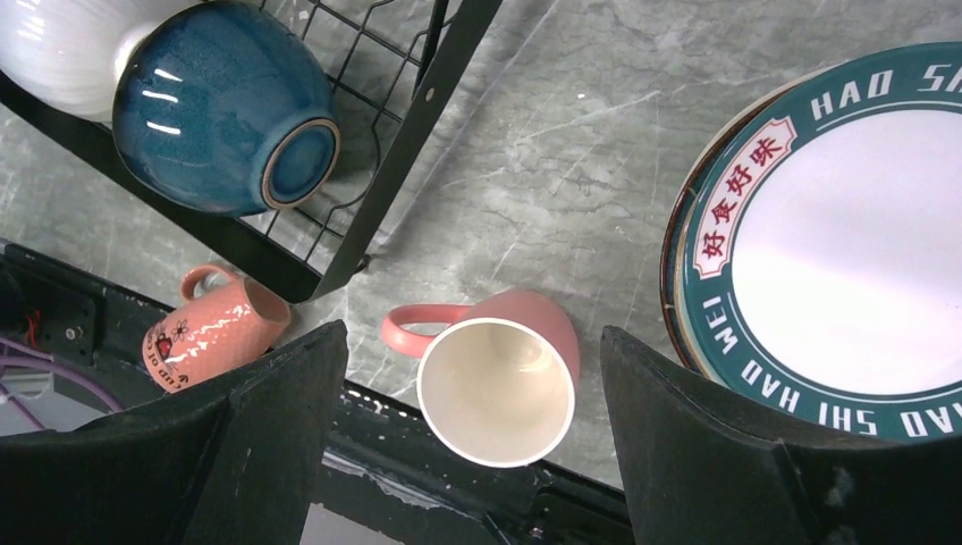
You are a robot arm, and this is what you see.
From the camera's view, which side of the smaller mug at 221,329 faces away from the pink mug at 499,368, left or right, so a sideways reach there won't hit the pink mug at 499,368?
left

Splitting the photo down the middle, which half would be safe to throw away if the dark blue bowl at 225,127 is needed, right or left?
right

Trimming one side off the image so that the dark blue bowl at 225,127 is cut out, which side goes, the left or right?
left

